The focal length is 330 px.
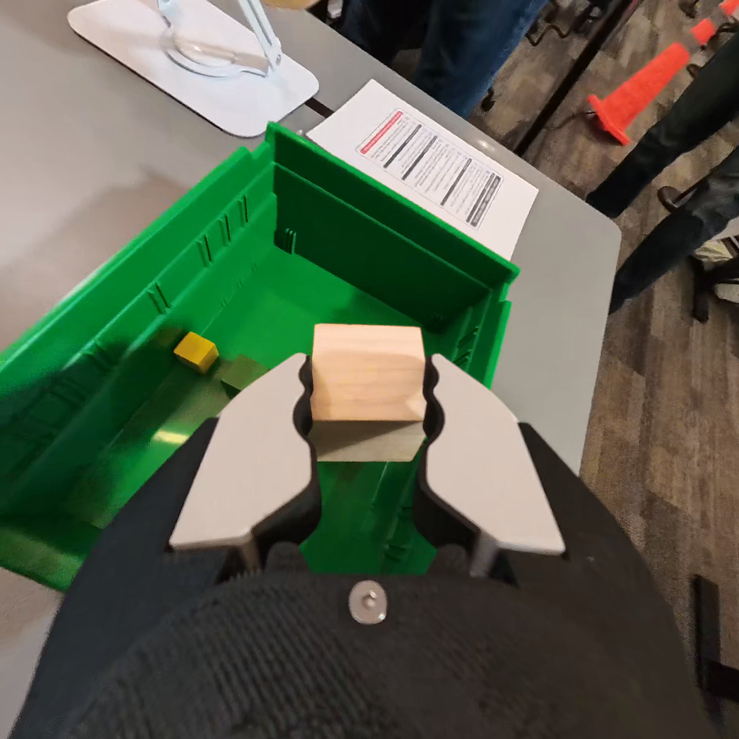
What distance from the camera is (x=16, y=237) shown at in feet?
0.837

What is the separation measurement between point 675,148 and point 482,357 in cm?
178.8

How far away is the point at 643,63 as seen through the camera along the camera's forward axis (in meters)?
2.971

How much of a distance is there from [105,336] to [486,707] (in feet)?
0.712

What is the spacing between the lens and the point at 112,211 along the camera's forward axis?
28.6 centimetres

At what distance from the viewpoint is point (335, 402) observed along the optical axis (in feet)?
0.414

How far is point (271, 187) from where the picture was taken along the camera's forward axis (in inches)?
10.58

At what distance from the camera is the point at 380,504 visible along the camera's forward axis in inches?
9.45

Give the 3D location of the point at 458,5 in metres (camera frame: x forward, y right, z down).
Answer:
(0.654, 0.174, -0.711)

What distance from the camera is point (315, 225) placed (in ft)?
0.938

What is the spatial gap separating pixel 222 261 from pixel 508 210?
1.248 ft

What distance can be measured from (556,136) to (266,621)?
272.3cm

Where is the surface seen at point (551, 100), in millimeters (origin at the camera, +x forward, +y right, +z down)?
(1516, 830, -1222)

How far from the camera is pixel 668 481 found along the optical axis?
1.267 m

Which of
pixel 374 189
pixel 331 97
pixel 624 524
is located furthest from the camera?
pixel 624 524

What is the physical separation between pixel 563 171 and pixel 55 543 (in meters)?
2.482

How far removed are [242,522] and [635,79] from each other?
306.6 cm

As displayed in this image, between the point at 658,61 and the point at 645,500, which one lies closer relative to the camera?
the point at 645,500

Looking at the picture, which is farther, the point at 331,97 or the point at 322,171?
the point at 331,97

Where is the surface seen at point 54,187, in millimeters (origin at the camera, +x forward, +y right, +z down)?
(279, -265, -153)

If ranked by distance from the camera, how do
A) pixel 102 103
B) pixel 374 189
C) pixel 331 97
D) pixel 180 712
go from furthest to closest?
pixel 331 97, pixel 102 103, pixel 374 189, pixel 180 712

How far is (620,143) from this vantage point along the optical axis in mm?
2254

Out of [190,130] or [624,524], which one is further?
[624,524]
